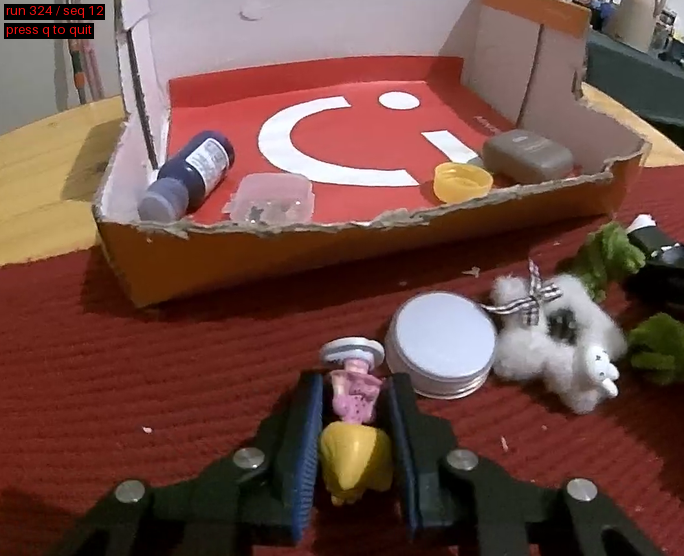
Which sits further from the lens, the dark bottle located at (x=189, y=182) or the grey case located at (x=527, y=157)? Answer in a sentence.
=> From the camera's viewpoint, the farther of the grey case located at (x=527, y=157) and the dark bottle located at (x=189, y=182) is the grey case.
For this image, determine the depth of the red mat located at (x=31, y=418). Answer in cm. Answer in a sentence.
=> The estimated depth of the red mat located at (x=31, y=418) from the camera is 10.8 cm.
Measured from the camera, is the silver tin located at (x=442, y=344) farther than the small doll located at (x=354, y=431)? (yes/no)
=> yes
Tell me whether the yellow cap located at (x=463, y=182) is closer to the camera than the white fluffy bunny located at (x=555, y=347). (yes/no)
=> no
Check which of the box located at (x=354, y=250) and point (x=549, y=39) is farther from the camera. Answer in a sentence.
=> Between the box located at (x=354, y=250) and point (x=549, y=39), the one lying at greater depth is point (x=549, y=39).
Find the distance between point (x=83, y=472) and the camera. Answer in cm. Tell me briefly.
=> The picture puts point (x=83, y=472) at a depth of 9.9 cm.
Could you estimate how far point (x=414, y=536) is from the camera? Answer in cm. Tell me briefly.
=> The distance between the lens and point (x=414, y=536) is 6.2 cm.
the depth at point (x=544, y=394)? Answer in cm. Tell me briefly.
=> From the lens, point (x=544, y=394) is about 12.6 cm away.
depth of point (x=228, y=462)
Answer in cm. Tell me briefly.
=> Point (x=228, y=462) is at a depth of 7.4 cm.
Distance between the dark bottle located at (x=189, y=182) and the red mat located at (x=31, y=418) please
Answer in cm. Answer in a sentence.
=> Measured point to point, the dark bottle located at (x=189, y=182) and the red mat located at (x=31, y=418) are 12.2 cm apart.
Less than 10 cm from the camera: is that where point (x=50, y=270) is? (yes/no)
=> no
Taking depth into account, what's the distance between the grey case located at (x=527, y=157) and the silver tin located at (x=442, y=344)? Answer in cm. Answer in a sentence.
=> The distance separating the grey case located at (x=527, y=157) and the silver tin located at (x=442, y=344) is roughly 13.0 cm.
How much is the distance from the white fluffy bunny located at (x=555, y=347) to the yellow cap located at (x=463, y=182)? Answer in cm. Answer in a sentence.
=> As the crow flies, the white fluffy bunny located at (x=555, y=347) to the yellow cap located at (x=463, y=182) is 10.5 cm.
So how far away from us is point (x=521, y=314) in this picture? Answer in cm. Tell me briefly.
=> Point (x=521, y=314) is at a depth of 13.3 cm.
